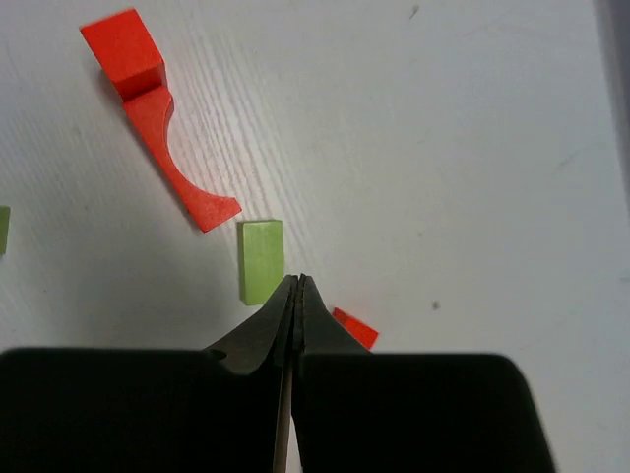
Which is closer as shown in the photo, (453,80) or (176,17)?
(176,17)

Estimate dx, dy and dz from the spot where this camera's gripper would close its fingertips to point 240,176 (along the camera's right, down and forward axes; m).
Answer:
(-0.039, -0.056, 0.084)

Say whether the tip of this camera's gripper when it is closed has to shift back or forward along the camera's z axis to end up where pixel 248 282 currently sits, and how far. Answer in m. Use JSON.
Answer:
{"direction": "forward", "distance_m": 0.081}

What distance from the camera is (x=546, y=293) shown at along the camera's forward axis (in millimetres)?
323

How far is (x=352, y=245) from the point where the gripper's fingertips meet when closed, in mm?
117

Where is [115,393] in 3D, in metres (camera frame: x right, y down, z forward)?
(-0.017, 0.013, 0.032)

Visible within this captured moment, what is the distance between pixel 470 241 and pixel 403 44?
0.149 meters

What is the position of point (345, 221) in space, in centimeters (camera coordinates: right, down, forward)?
(2.0, -1.4, 25.8)

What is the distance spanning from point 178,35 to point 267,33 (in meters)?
0.051

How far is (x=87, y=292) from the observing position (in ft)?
0.700

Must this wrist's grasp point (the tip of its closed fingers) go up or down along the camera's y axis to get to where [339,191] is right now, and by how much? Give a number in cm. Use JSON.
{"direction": "up", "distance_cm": 5.0}

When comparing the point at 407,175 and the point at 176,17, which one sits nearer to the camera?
the point at 176,17

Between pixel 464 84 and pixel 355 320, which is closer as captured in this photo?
pixel 355 320

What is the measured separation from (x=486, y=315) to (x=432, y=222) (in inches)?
3.65

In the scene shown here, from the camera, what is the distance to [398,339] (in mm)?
281

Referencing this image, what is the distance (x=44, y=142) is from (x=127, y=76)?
7.2cm

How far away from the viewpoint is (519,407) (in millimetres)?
32

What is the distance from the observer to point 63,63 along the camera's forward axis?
19.9 centimetres

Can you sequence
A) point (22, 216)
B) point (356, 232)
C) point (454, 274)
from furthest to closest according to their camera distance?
1. point (454, 274)
2. point (356, 232)
3. point (22, 216)

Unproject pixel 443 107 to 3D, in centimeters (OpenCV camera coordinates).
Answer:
(9.1, -9.6, 27.3)

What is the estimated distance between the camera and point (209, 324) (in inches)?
9.33

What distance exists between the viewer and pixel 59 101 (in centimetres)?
20.0

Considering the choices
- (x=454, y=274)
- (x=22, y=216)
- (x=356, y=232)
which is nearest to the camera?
(x=22, y=216)

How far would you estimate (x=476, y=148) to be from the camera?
0.935 ft

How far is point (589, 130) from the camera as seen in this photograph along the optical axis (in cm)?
32.0

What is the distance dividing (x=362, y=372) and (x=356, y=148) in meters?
0.235

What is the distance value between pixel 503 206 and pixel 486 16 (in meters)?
0.140
